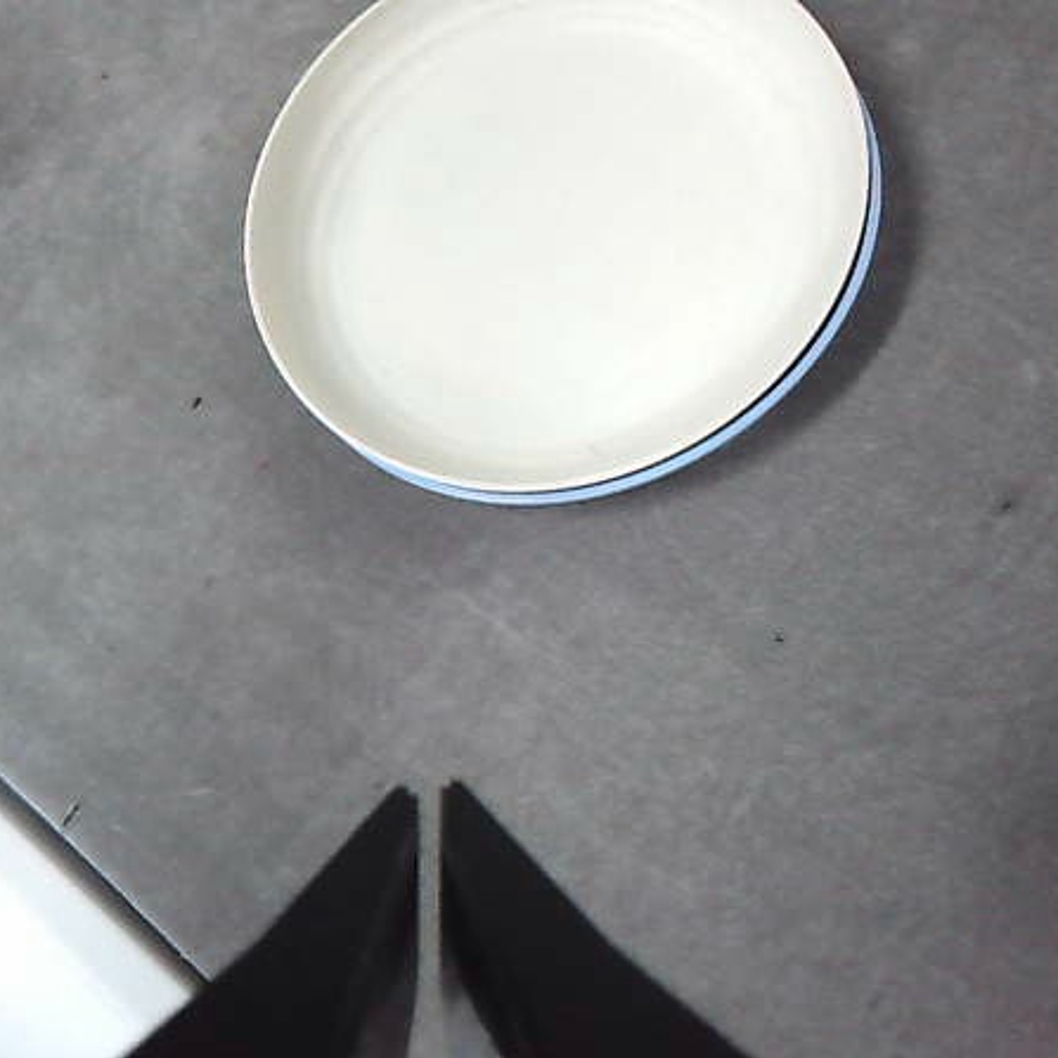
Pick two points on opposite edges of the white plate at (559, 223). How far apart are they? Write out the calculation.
Real size ≈ 21.2 cm
Edges: (244, 253), (872, 253)
Apparent size = 872 − 244 = 628 px
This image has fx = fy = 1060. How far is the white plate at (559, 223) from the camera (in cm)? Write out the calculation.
Distance from the camera = focal length × real size / apparent size = 1060 × 21.2 / 628 = 35.8 cm
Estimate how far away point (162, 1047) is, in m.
0.073
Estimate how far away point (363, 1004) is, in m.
0.082
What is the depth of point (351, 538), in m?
0.367
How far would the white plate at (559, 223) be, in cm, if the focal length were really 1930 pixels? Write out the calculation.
Distance from the camera = focal length × real size / apparent size = 1930 × 21.2 / 628 = 65.2 cm
